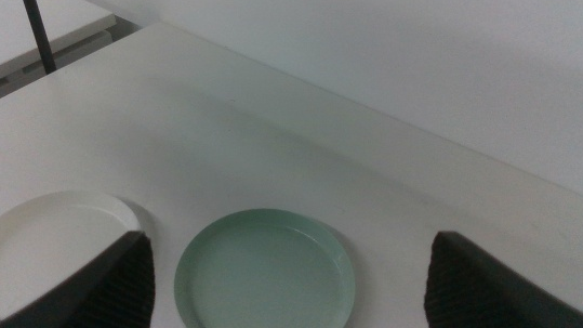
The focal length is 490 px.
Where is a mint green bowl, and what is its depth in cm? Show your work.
Pixel: (264, 277)
Edges: (177, 268), (352, 268)
Apparent size = 352 - 177 = 175 px
True size ≈ 18.5 cm
Distance = focal length * true size / apparent size = 490 * 18.5 / 175 = 51.8 cm
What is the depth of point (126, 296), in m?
0.094
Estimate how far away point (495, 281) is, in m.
0.090
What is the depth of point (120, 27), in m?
1.073
